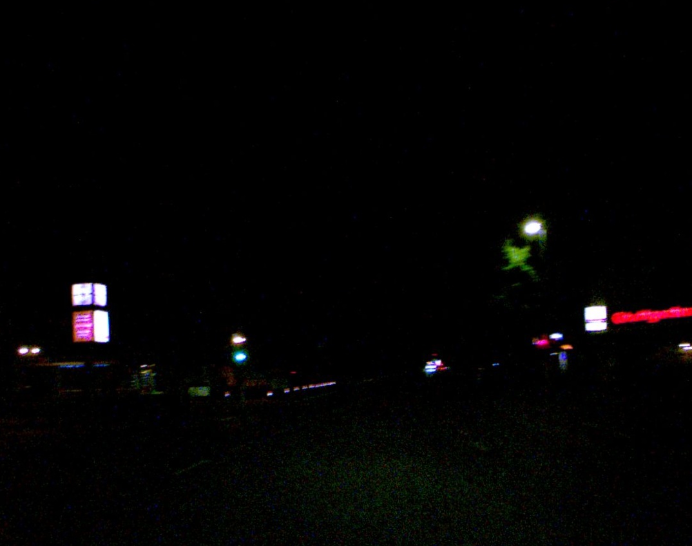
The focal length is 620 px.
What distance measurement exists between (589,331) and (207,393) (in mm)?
25188

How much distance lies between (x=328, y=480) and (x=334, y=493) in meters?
0.98

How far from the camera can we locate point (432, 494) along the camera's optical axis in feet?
24.2

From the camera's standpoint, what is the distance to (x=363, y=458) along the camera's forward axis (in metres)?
10.6

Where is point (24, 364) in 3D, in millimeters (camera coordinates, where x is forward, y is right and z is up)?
(44923, -23458, -6491)

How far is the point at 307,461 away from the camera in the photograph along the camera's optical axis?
10.3 m

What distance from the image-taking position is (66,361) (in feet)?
151

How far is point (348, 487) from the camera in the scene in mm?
7826

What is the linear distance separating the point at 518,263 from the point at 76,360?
32.8 metres

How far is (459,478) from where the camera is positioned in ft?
28.0

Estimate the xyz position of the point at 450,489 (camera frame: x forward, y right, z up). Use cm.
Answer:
(768, 133, -271)

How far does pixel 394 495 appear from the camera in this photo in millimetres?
7264

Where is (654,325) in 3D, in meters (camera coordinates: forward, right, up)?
(30.54, 15.04, -2.52)

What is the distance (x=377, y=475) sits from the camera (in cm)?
875

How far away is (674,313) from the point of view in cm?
2995
